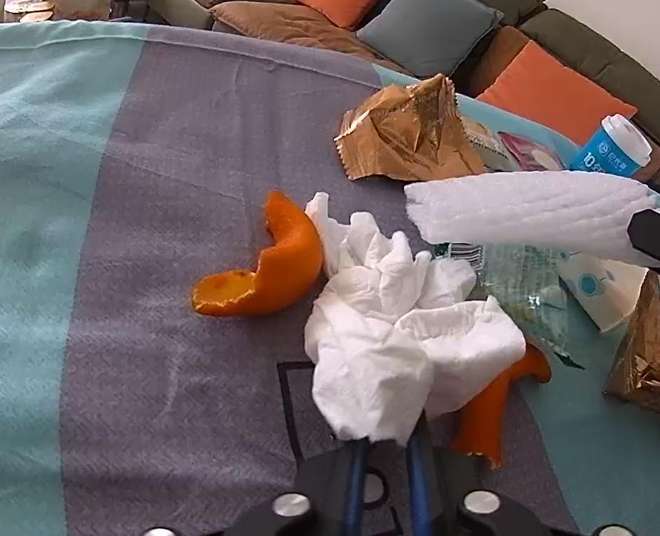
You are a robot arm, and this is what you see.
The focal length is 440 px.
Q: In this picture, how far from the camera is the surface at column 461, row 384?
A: 116 millimeters
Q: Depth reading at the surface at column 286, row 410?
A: 121 millimeters
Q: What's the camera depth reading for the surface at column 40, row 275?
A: 118 millimeters
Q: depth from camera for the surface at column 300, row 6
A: 1501 millimeters
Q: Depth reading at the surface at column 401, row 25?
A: 1319 millimeters
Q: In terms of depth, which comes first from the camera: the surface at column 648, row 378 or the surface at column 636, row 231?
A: the surface at column 636, row 231
